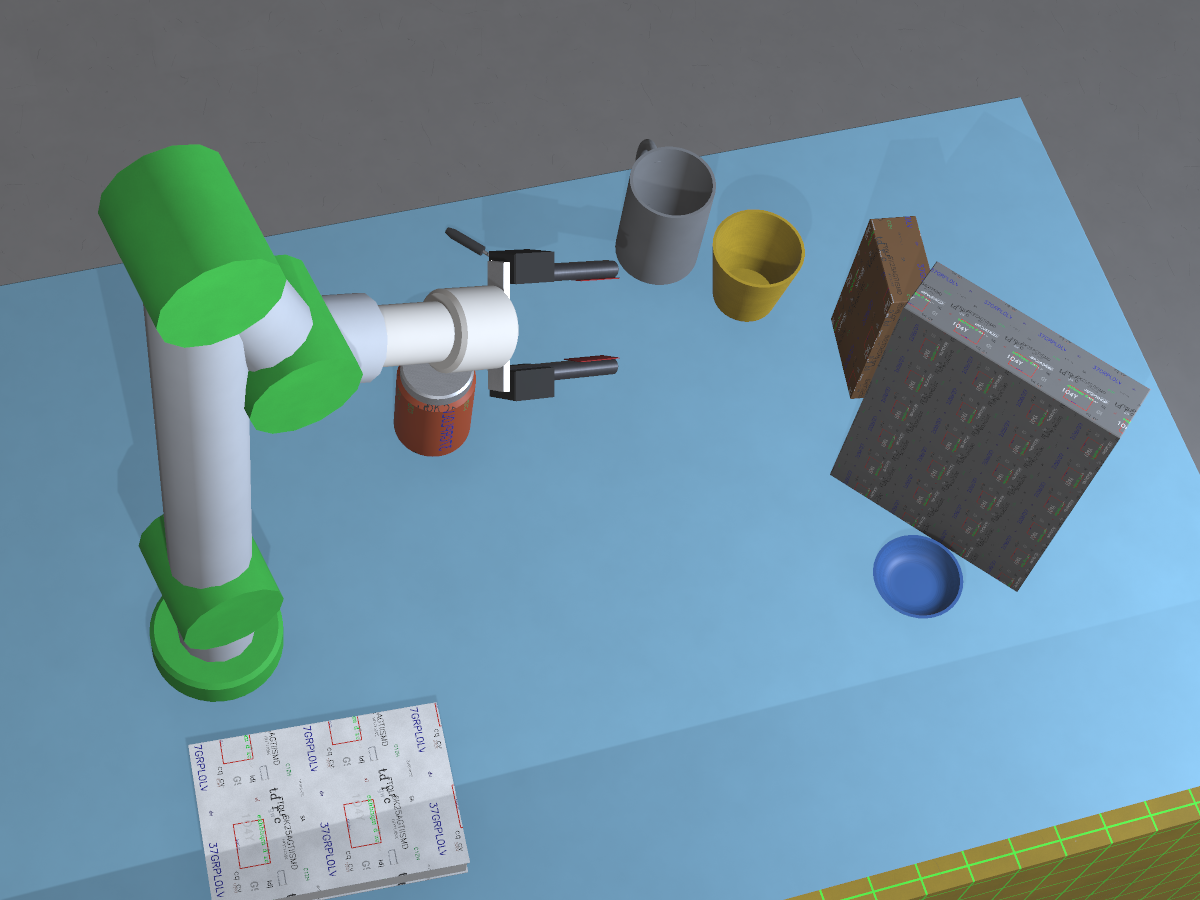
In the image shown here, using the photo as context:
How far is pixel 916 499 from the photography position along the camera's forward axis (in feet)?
6.529

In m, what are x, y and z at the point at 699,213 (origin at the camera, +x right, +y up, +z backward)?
(0.093, 0.221, -2.033)

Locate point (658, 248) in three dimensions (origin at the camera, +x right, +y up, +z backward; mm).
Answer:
(56, 192, -2071)

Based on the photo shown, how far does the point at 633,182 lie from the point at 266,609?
57.8 cm

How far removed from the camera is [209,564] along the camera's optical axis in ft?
5.525

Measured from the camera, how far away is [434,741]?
6.060 feet

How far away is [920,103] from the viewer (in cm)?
305.9

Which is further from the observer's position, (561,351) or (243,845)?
(561,351)

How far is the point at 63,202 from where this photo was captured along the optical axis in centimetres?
282.0

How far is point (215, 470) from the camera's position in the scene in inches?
61.17

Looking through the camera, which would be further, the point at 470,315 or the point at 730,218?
the point at 730,218

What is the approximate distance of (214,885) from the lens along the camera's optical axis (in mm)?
1767

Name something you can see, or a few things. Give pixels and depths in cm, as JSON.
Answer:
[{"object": "cup", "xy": [754, 263], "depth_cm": 213.3}, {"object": "mug", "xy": [658, 235], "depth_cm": 205.2}]

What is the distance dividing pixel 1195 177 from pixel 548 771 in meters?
1.610

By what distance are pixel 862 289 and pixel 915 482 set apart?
0.621 feet

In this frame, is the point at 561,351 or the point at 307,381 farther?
the point at 561,351

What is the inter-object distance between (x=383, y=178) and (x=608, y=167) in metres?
0.304

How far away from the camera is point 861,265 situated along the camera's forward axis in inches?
79.34
